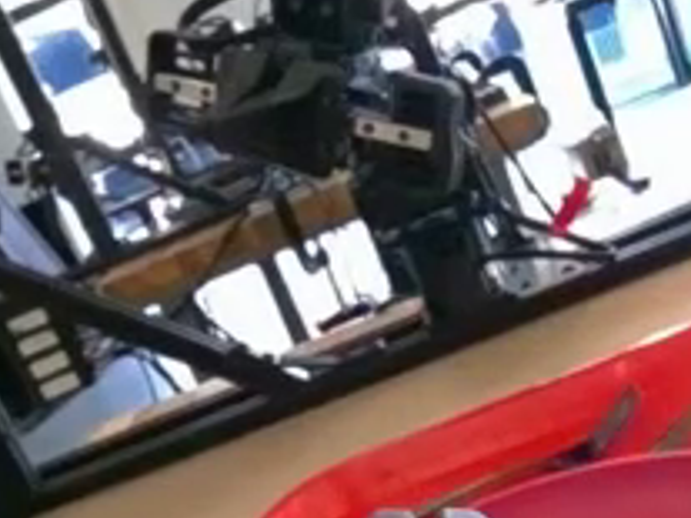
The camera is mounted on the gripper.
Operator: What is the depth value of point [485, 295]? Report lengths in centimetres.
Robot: Approximately 77.0 centimetres.
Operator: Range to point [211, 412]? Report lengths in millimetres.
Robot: Point [211, 412] sits about 833 millimetres away.
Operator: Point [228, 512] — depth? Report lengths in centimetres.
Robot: Depth: 65.8 centimetres.
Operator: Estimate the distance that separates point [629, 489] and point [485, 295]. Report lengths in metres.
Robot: They're about 0.354 metres apart.
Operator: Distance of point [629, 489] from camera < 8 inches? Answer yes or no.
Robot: No
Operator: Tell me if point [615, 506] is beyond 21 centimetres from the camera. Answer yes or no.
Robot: Yes
